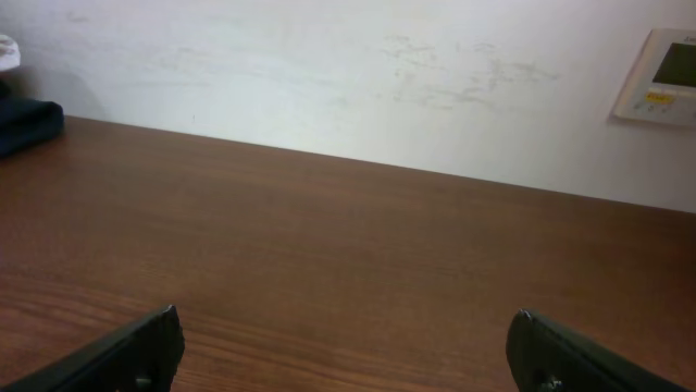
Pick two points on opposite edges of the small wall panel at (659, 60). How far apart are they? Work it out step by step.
Actual span ≈ 13.5 cm
Edge pixels: (654, 121), (662, 28)
Span in the image = √((662 - 654)² + (121 - 28)²) = 93 px
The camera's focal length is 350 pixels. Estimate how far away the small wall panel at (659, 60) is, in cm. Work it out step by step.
Distance = focal length × actual span / span in the image = 350 × 13.5 / 93 = 50.8 cm
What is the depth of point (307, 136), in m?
0.63
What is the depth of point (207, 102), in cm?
61.9
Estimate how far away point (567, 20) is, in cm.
49.4
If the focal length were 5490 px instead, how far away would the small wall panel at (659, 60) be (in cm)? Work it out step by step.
Distance = focal length × actual span / span in the image = 5490 × 13.5 / 93 = 796.9 cm
